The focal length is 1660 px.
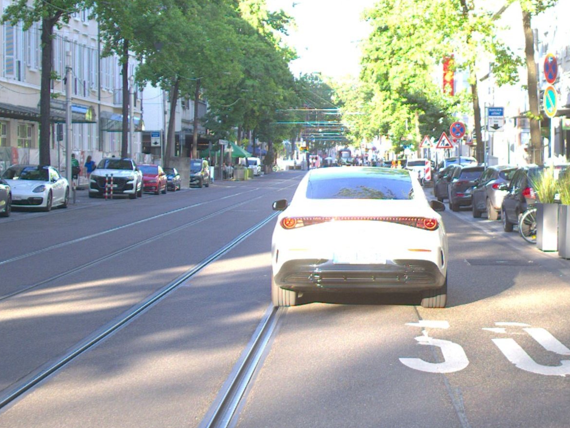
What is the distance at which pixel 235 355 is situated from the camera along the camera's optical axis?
13.1 m

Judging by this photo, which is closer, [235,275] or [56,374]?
[56,374]

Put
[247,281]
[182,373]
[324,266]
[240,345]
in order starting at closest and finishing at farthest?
[182,373] → [240,345] → [324,266] → [247,281]

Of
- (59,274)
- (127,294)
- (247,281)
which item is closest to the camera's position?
(127,294)

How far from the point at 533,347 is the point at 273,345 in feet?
7.06

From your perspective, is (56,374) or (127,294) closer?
(56,374)

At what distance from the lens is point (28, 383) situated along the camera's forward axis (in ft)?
37.9

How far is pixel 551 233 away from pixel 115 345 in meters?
18.3

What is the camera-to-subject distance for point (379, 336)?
1438cm

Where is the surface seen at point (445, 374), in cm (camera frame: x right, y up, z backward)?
(114, -113, -1182)

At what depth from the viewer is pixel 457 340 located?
14.1 metres

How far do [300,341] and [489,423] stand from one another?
438cm

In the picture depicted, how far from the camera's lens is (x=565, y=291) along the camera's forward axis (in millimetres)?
19364

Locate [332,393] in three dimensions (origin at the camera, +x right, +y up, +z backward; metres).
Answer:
(0.31, -1.16, -10.85)

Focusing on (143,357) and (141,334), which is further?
(141,334)

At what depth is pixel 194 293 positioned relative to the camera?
18.9 m

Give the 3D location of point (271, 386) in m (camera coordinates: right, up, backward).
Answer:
(-0.09, -1.17, -11.43)

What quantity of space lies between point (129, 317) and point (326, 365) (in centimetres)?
430

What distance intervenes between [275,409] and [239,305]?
23.5 feet

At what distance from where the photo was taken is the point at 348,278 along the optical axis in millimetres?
16036

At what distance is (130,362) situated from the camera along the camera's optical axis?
499 inches

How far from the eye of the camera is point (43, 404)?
10.7 m

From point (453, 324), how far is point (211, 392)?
4926 mm
